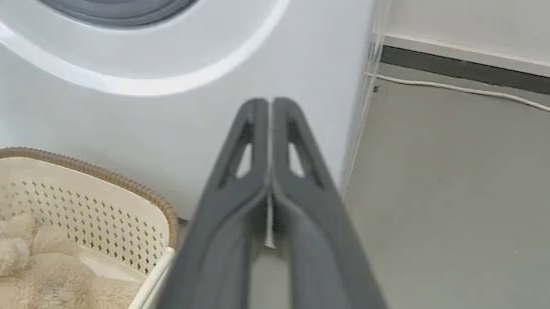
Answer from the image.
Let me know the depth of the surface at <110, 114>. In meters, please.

Around 0.591 m

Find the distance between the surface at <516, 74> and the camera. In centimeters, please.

Around 96.0 cm

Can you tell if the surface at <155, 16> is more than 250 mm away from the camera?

Yep

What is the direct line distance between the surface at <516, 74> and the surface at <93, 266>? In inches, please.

Around 32.5 in

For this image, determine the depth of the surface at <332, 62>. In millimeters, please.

Around 444 mm

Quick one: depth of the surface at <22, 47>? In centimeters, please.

Around 57.8 cm

